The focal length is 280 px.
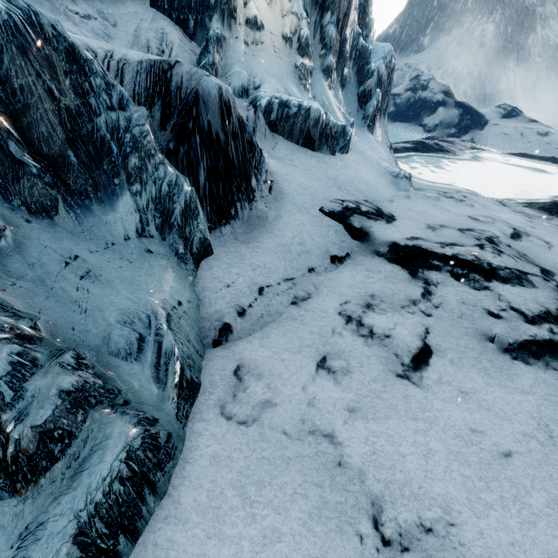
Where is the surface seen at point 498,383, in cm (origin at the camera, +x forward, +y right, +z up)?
(428, 336, -160)

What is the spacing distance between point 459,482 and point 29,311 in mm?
4904

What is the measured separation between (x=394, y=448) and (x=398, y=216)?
7.37 m

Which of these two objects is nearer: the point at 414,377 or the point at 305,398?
the point at 305,398

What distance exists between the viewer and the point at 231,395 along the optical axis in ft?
12.2

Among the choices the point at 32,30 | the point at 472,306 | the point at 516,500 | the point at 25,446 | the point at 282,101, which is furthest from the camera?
the point at 282,101

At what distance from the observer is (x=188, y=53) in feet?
31.2

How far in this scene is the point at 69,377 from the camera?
7.85ft

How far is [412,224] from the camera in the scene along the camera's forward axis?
8.51 m

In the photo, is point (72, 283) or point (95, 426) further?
point (72, 283)

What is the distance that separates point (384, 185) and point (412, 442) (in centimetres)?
1009

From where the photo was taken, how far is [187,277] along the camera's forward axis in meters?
4.47

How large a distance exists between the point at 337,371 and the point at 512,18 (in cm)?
9852

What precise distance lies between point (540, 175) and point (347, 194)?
22923 mm

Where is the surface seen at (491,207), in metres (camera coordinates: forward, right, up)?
(11.55, 8.79, 2.94)

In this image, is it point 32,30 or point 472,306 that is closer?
point 32,30

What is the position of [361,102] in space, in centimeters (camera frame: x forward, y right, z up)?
(1517, 448, 960)

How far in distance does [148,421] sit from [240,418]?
112 cm

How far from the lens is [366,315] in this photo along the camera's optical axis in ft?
16.7

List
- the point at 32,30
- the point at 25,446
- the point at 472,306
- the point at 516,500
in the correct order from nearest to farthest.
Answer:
the point at 25,446 → the point at 516,500 → the point at 32,30 → the point at 472,306

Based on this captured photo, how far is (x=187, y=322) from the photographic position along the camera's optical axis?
159 inches

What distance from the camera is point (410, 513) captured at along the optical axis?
9.36ft

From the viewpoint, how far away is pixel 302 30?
11664mm
